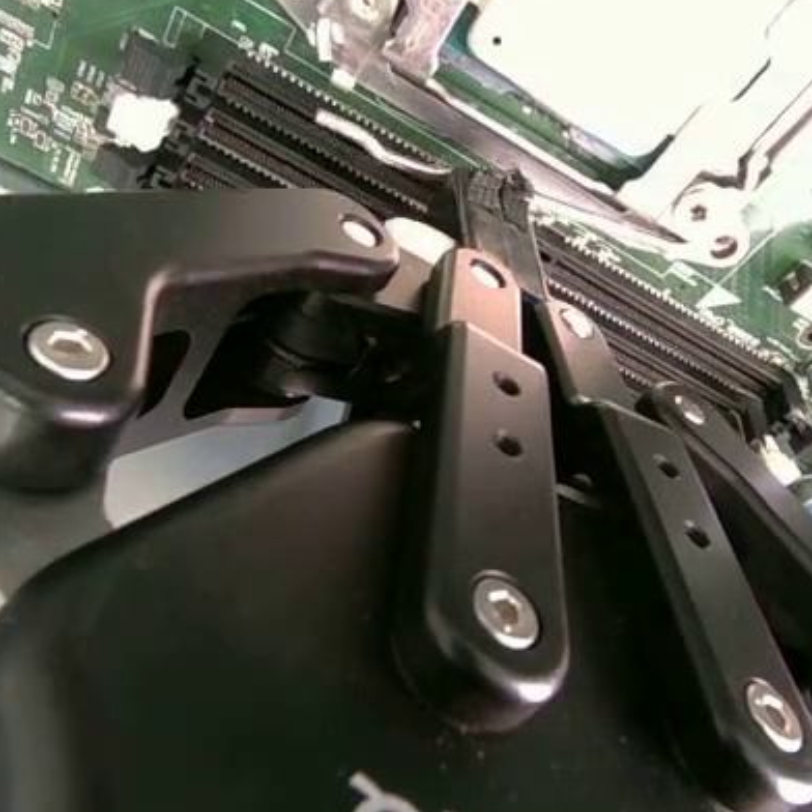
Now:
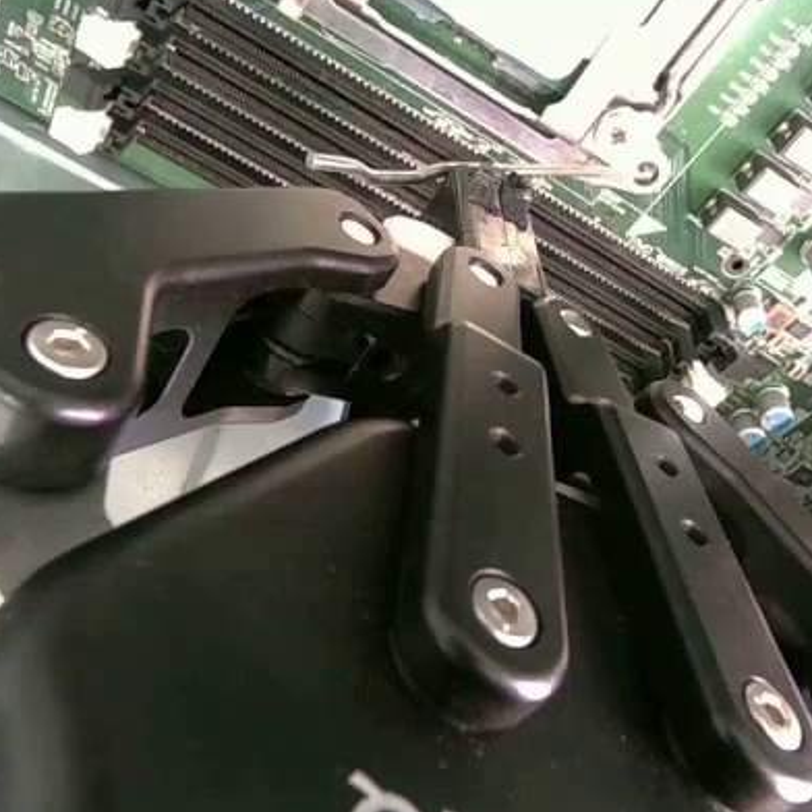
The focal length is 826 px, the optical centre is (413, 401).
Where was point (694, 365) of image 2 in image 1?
[766, 441]
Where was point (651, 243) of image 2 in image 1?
[722, 314]
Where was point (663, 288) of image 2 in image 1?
[733, 361]
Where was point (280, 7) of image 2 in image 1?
[332, 77]
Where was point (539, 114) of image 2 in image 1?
[615, 190]
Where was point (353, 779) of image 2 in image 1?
on the gripper
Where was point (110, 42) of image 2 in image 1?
[146, 124]
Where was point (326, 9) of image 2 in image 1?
[381, 77]
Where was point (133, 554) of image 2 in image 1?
on the gripper
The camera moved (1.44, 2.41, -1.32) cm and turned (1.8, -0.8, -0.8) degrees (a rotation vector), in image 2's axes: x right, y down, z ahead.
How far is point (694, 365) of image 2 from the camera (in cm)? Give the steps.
Same point in image 1: (766, 441)
Lens distortion: small
Without the rotation = (766, 441) rotated by (-1.8, 0.8, 0.8) degrees = (780, 472)
Disparity in y = 472 − 365 = 107 px
Pixels from centre = 472 − 401 = 71 px
Depth = (focal length × move down − pixels from centre × move ahead) / disparity = (826 × 2.41 − 71 × (-1.32)) / 107 = (1990.66 − (-93.72)) / 107 = 2084.38 / 107 = 19.5 cm
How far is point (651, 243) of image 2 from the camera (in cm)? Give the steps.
Same point in image 1: (722, 314)
Lens distortion: small
Without the rotation = (722, 314) rotated by (-1.8, 0.8, 0.8) degrees = (735, 344)
Disparity in y = 344 − 243 = 101 px
Pixels from centre = 344 − 401 = -57 px
Depth = (focal length × move down − pixels from centre × move ahead) / disparity = (826 × 2.41 − (-57) × (-1.32)) / 101 = (1990.66 − 75.24) / 101 = 1915.42 / 101 = 19.0 cm
